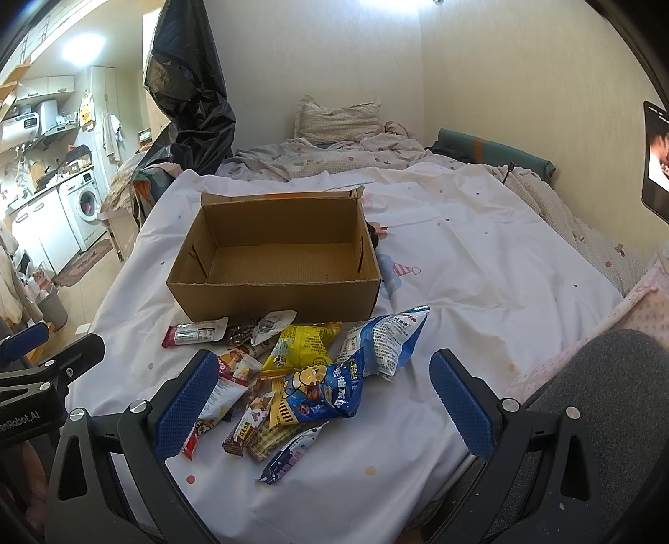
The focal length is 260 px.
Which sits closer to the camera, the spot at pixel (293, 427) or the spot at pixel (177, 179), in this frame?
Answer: the spot at pixel (293, 427)
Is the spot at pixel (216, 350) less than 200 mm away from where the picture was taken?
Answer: no
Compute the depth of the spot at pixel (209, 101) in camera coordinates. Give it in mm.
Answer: approx. 879 mm
